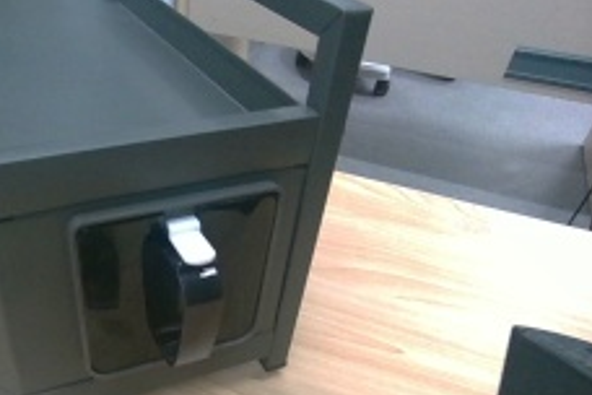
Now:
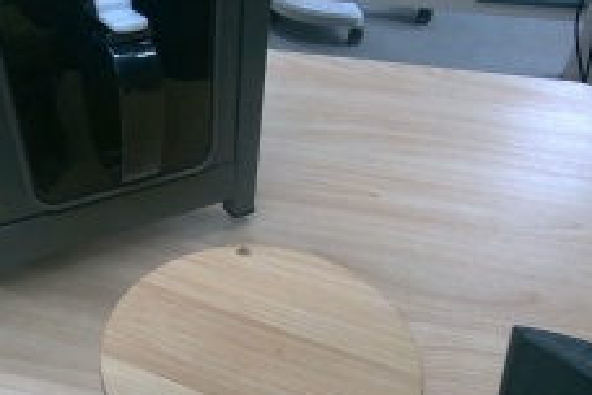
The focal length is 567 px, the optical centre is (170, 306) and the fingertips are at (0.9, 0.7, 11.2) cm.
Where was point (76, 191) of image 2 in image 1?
[129, 360]
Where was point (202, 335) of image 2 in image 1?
out of view
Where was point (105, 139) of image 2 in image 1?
[161, 322]
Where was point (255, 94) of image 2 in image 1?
[300, 276]
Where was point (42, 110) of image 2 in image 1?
[108, 302]
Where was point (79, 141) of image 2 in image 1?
[135, 318]
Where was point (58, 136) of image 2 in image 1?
[116, 315]
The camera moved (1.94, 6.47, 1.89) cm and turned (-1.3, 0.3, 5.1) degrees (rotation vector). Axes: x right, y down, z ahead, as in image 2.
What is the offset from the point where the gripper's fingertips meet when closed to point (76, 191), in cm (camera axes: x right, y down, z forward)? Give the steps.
Same point in image 1: (129, 360)
Lens distortion: small
With the camera's turn undone = (129, 360) rotated by (1.3, -0.3, -5.1) degrees = (130, 351)
Shift in y = 351 - 191 = 160 px
Pixels from centre = 351 - 306 = 45 px
Depth = (focal length * move down - pixels from centre * move ahead) / shift = (567 * 6.47 - 45 * 1.89) / 160 = (3668.49 - 85.05) / 160 = 3583.44 / 160 = 22.4 cm
Right of the camera = (x - centre x) * depth / focal length = (76 - 170) * 22.4 / 567 = -3.7 cm
Down from the camera = (y - centre y) * depth / focal length = (191 - 306) * 22.4 / 567 = -4.5 cm
From the fingertips = (right, down, depth) - fingertips = (-3.7, -4.5, 22.4) - (0.9, 0.7, 11.2) = (-4.6, -5.2, 11.2) cm
Would closing now pinch that exact spot? no
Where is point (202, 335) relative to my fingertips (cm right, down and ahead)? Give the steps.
Same point in image 1: out of view, so can't triangulate
Estimated depth ≈ 11.9 cm
Right of the camera = (x - centre x) * depth / focal length = (202 - 170) * 11.9 / 567 = 0.7 cm
Down from the camera = (y - centre y) * depth / focal length = (335 - 306) * 11.9 / 567 = 0.6 cm
From the fingertips = (right, down, depth) - fingertips = (0.7, 0.6, 11.9) - (0.9, 0.7, 11.2) = (-0.2, -0.1, 0.7) cm
Would closing now pinch that exact spot? maybe
